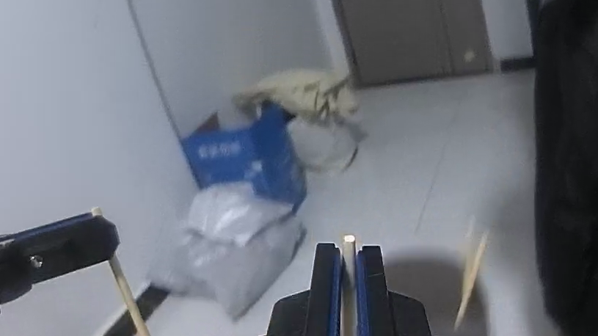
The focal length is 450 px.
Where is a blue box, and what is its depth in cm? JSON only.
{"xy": [255, 154], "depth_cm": 127.8}
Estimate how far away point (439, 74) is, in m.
2.289
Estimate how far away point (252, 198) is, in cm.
127.5
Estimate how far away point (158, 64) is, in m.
1.258
